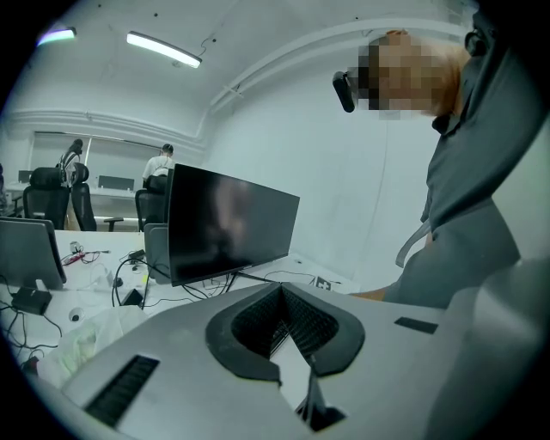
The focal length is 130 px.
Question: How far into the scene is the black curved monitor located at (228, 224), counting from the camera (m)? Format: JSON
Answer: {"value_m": 0.4}

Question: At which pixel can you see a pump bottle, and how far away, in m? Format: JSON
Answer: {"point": null, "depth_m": null}

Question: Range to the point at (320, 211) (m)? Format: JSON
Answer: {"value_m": 1.0}

